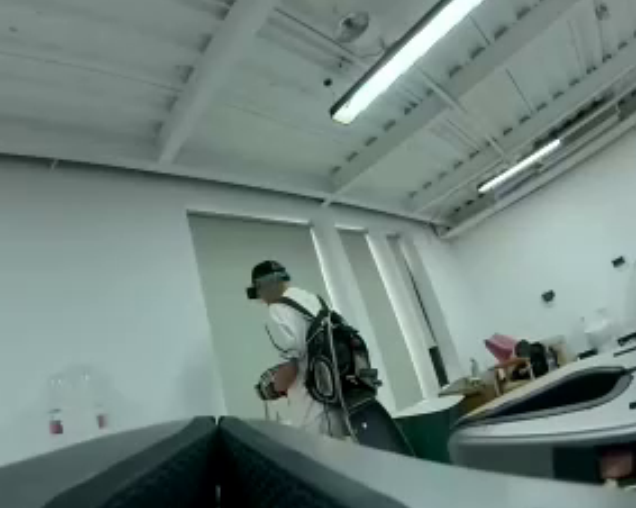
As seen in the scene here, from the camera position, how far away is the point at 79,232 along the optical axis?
1.71m

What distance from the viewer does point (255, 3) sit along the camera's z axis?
140.3 cm

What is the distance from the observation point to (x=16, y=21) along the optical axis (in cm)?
100.4

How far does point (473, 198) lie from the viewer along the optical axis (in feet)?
17.55

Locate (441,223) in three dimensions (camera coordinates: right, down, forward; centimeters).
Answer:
(199.5, -47.4, 562.1)

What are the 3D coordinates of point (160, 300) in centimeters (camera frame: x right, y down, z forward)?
(-95.3, 29.6, 192.8)

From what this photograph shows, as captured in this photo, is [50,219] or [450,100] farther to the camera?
[450,100]

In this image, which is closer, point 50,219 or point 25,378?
point 25,378

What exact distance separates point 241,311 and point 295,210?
128.2 cm

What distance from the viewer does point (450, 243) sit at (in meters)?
5.77

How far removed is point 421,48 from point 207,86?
1.26 meters

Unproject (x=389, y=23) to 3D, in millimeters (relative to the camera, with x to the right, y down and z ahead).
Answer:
(532, -1443, 1994)

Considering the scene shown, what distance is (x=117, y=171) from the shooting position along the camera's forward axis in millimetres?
2087

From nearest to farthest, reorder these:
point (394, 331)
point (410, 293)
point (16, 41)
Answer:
point (16, 41)
point (394, 331)
point (410, 293)

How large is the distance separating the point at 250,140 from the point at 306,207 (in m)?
1.07

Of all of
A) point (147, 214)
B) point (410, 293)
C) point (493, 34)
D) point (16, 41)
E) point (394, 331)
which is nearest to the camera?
point (16, 41)

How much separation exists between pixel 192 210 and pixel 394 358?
259.5cm

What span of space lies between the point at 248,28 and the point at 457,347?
4.33m

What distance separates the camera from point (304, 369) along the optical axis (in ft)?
5.20

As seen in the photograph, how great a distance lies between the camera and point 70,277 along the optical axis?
1574 mm

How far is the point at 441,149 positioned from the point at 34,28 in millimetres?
3840

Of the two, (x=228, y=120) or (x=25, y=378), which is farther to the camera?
(x=228, y=120)

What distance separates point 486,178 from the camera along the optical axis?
463.9 cm
